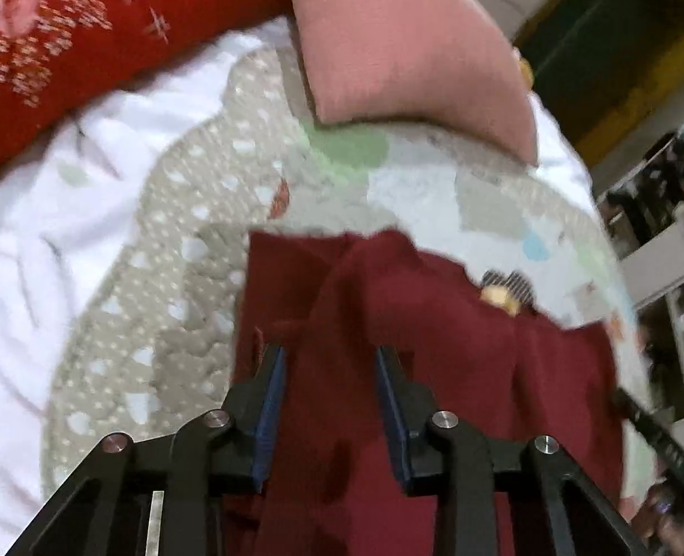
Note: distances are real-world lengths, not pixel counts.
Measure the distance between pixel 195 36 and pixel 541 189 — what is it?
20.38 inches

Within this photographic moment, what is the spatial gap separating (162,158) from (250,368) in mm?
155

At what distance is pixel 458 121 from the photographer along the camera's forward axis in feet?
1.169

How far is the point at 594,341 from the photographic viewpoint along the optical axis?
27.6 centimetres

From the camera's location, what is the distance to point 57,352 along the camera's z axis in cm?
12.8

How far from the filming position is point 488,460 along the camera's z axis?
0.064 m

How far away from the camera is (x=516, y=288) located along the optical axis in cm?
31.0

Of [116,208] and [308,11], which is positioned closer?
[116,208]

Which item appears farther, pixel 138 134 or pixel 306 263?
pixel 138 134

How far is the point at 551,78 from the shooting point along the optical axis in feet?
7.230

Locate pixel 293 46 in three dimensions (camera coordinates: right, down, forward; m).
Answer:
(-0.057, -0.285, 0.351)

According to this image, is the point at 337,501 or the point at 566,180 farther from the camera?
the point at 566,180

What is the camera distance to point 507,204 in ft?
1.223

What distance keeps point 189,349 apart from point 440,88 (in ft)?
1.017

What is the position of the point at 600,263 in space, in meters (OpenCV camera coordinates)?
(0.435, -0.023, 0.457)

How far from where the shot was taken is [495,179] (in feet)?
1.270
